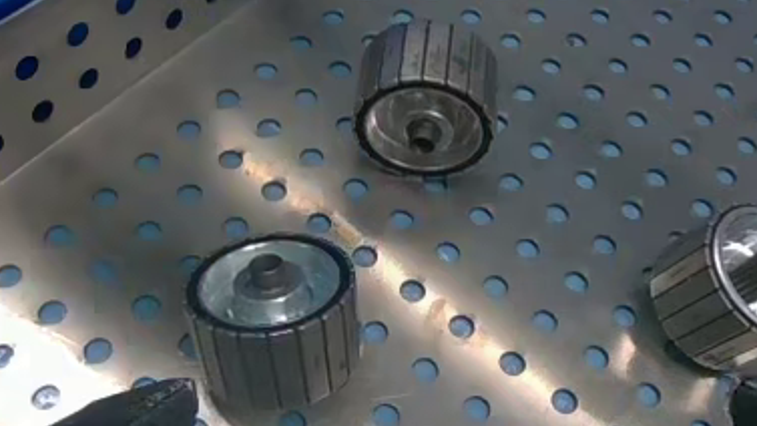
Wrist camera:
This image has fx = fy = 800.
Operator: For my lab report, what is the width of the metal roller near (274, 298)? Reply in plain English.
Robot: To grasp the metal roller near (274, 298), the gripper must open about 0.04 m.
